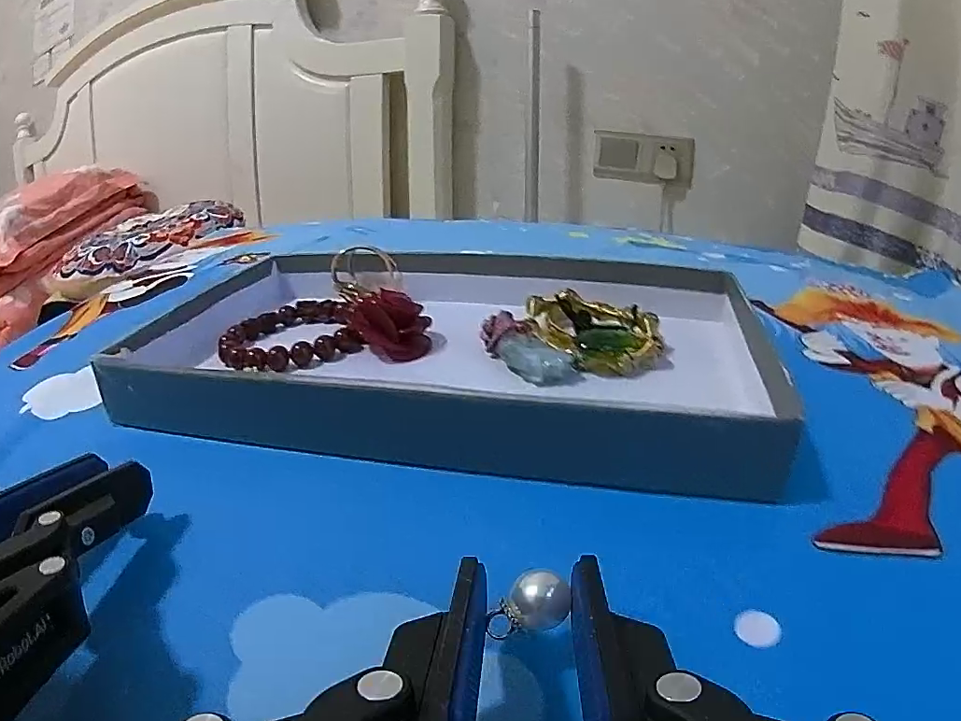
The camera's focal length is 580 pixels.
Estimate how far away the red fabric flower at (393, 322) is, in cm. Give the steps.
Physical size ≈ 3.1 cm
Edges: (369, 347), (414, 302)
Size in the image = sqrt((414 - 369)^2 + (347 - 302)^2) = 64 px
Depth = focal length * physical size / size in the image = 580 * 3.1 / 64 = 28.1 cm
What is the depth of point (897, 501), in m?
0.18
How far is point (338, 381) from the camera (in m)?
0.18
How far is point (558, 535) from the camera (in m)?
0.17
